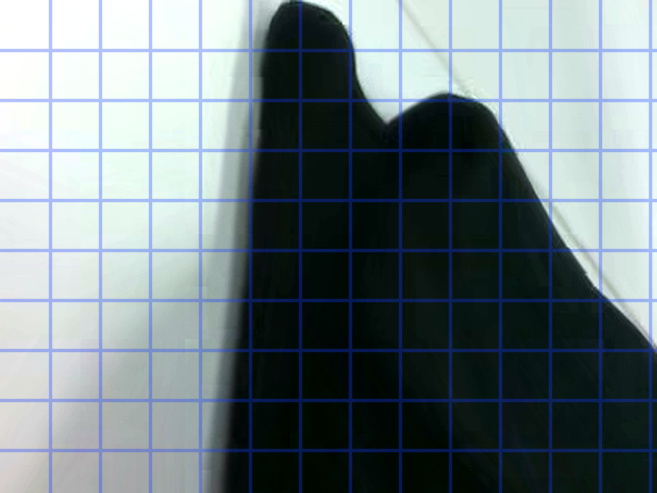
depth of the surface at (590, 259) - 18 inches
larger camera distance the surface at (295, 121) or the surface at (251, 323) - the surface at (295, 121)
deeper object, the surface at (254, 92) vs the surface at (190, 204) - the surface at (254, 92)
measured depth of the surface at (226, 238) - 8 inches
